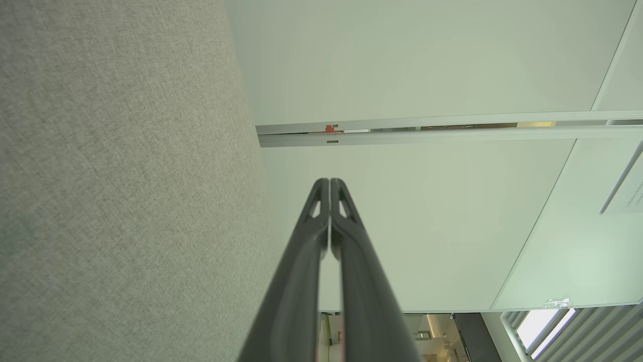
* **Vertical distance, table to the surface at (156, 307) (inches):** 0.0
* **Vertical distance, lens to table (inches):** 5.9
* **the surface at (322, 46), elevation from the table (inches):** 3.6
